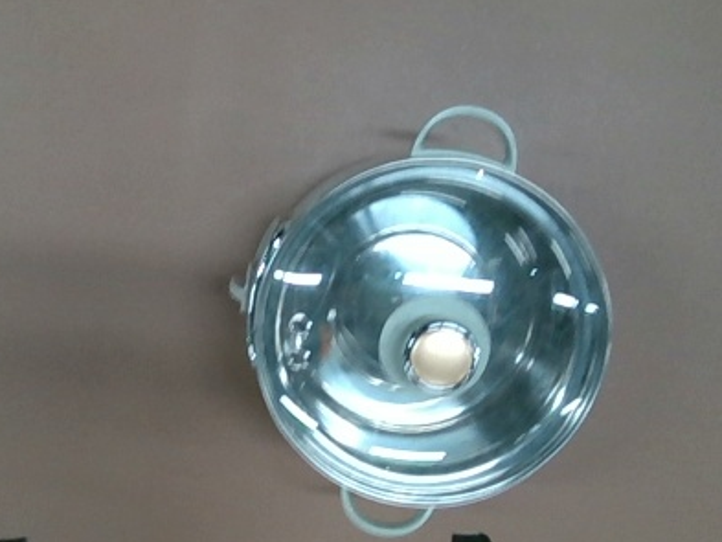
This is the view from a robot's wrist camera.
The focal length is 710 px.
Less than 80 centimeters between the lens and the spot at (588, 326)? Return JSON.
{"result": true}

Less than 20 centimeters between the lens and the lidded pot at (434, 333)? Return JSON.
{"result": false}

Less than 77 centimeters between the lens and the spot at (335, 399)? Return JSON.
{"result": true}

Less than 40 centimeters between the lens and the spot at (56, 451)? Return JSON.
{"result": false}

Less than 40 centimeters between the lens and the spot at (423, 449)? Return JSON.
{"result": false}

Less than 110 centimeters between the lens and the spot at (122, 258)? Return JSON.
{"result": true}

